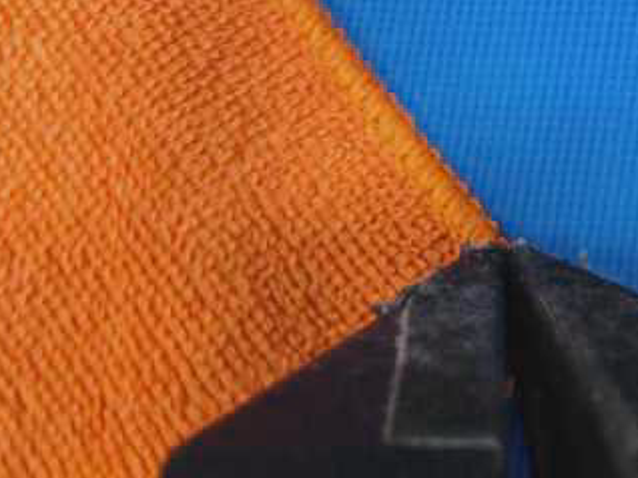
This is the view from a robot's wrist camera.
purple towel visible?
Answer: no
What is the depth value of pixel (101, 87) in centimeters?
Answer: 17 centimetres
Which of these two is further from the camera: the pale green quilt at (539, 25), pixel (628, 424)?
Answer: I don't see any pale green quilt in this image.
